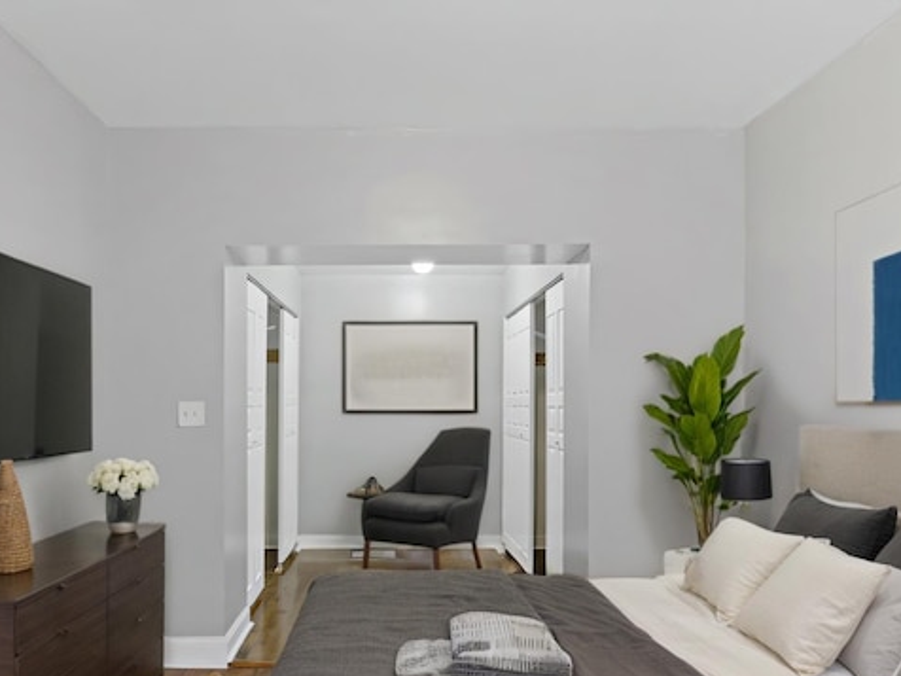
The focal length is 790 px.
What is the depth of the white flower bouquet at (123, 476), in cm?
339.1
